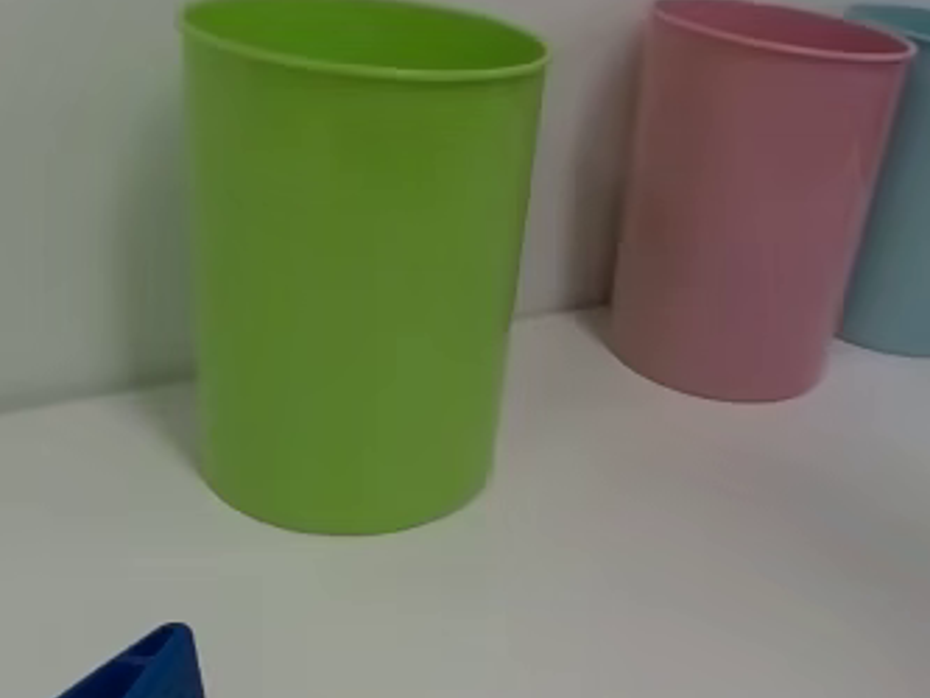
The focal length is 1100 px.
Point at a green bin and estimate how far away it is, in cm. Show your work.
Location: (364, 263)
Endpoints: (191, 263), (520, 263)
Apparent size = 520 - 191 = 329 px
Physical size ~ 14.2 cm
Distance from the camera = focal length * physical size / apparent size = 1100 * 14.2 / 329 = 47.5 cm
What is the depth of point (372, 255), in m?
0.443
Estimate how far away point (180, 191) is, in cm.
56.7
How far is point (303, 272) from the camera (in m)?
0.446
